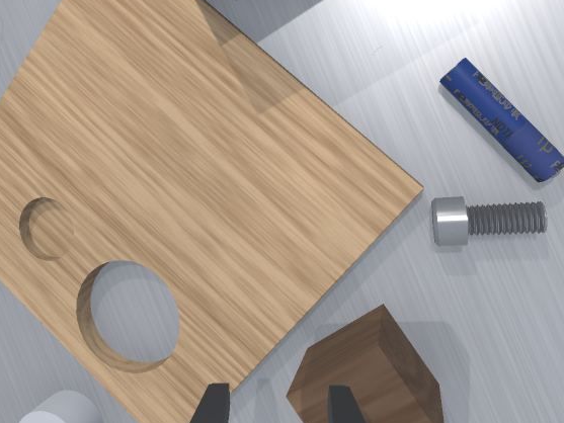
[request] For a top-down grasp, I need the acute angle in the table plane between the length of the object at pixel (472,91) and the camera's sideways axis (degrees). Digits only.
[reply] 46
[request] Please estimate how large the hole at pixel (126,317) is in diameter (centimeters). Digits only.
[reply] 5
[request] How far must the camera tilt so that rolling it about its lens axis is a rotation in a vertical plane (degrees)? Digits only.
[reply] 73
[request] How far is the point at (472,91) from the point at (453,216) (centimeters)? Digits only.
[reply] 4
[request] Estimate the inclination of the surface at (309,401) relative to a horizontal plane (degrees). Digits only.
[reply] 0
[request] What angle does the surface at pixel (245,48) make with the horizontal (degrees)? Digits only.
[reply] 1
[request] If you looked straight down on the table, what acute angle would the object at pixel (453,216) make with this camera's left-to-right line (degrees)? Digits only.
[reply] 6
